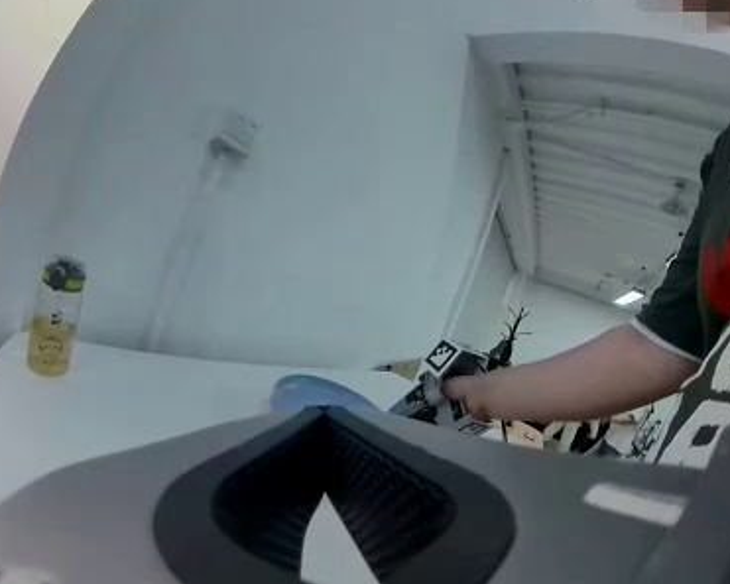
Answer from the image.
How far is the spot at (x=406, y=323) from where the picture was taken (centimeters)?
160.0
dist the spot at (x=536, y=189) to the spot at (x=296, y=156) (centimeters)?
318.6
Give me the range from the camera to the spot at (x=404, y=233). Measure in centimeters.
125.6
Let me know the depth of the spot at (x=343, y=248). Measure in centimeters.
96.4
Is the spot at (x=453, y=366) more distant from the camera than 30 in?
no
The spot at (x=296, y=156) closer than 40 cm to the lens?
no
